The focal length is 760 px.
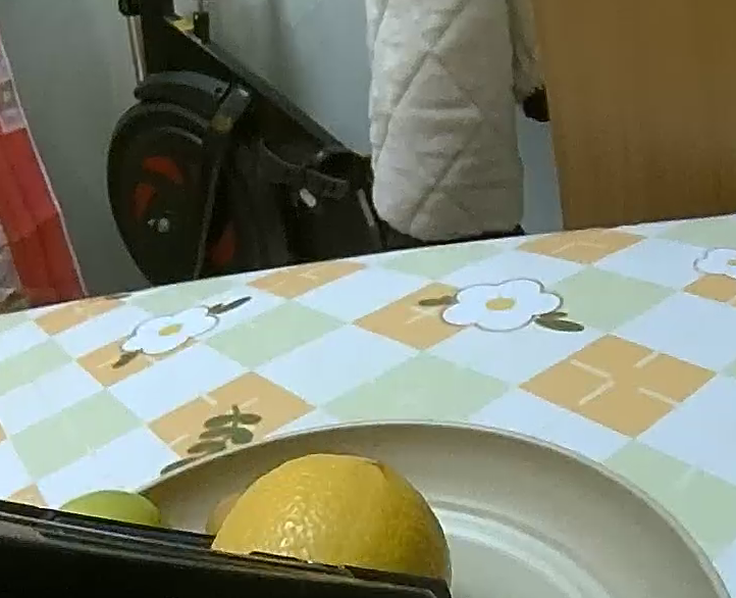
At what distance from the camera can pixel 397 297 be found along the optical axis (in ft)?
1.274

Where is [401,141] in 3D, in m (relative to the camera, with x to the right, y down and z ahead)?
(0.035, -0.164, 0.777)

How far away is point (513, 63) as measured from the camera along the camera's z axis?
731mm

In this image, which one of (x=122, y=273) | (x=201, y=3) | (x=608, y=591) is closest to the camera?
(x=608, y=591)

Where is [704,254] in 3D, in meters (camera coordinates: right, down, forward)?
(0.173, -0.029, 0.368)

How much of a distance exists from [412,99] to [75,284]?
706mm

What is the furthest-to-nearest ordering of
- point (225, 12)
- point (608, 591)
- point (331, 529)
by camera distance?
point (225, 12)
point (608, 591)
point (331, 529)

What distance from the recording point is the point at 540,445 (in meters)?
0.203

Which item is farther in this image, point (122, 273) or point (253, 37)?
point (122, 273)

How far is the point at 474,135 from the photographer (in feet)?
2.456

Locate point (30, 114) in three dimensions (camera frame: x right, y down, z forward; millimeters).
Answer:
(-678, -403, 1429)

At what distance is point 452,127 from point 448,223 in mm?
107

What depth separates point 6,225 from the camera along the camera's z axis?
1094mm

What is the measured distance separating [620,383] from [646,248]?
0.453 ft

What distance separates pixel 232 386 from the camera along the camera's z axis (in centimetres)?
33.5

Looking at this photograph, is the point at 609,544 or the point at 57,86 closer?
the point at 609,544

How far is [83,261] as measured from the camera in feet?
5.075

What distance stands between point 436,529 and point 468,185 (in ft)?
2.156

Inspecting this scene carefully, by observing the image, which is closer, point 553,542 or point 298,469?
point 298,469

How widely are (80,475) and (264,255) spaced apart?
1011 mm

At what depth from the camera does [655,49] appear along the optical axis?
490mm

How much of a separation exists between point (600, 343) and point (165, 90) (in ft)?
3.624

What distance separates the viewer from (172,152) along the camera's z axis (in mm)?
1284
